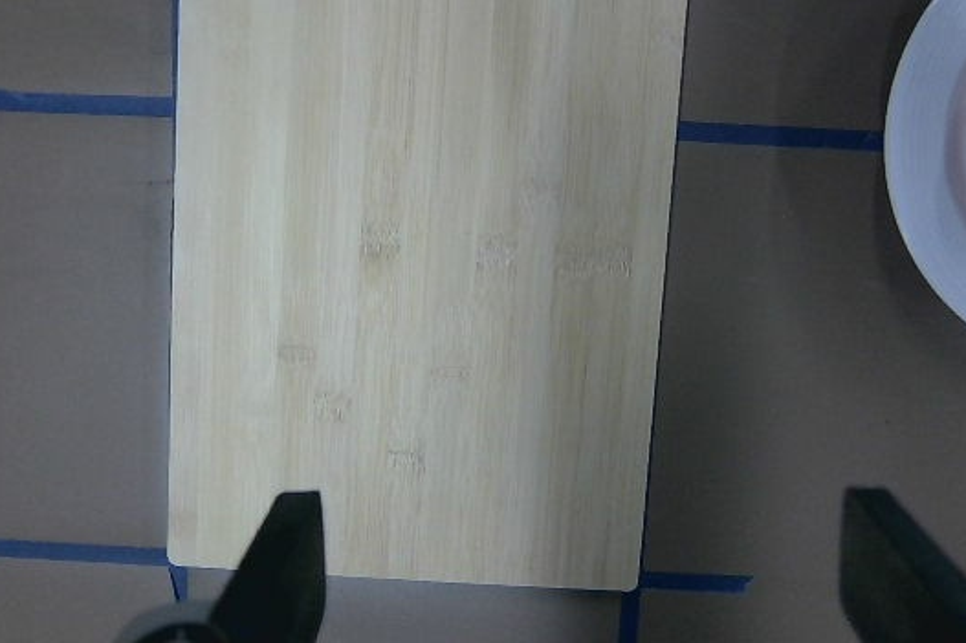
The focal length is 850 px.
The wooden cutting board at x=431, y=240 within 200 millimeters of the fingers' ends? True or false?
false
